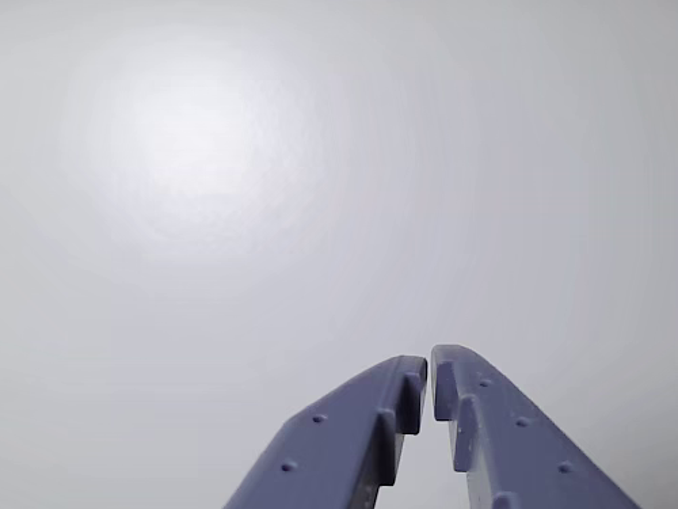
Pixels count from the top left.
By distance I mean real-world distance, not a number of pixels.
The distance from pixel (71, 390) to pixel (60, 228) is 72 mm.
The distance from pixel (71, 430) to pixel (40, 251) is 82 mm.
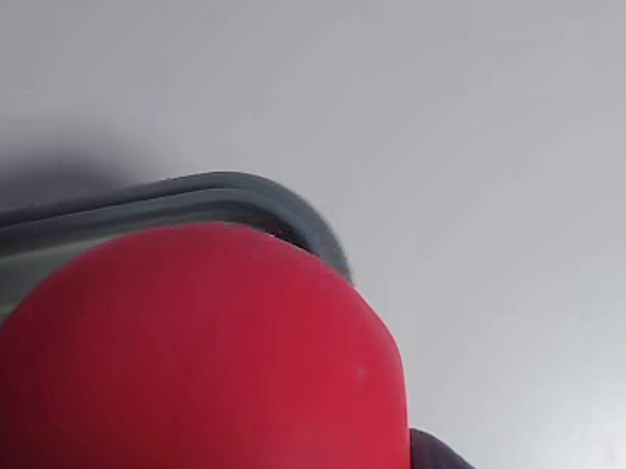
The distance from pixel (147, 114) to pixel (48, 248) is 72 mm.
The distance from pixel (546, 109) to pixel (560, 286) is 56 mm.
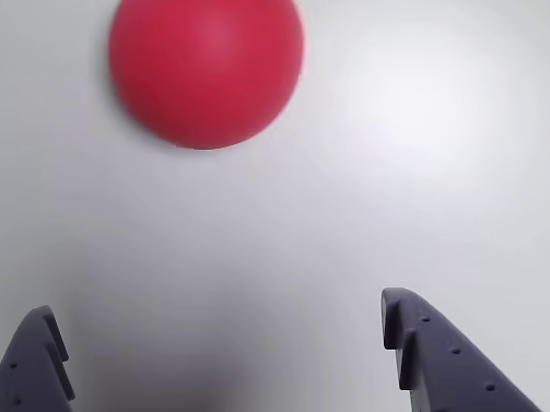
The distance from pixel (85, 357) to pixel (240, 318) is 68 mm.
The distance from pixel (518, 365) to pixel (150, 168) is 159 mm.
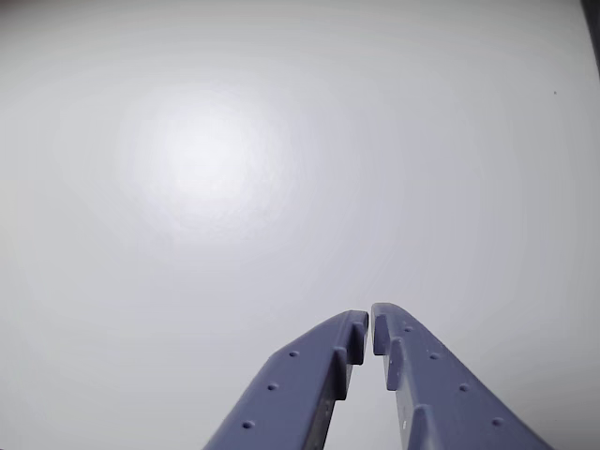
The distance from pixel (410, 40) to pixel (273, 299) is 192 mm.
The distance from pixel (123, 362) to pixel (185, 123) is 160 mm.
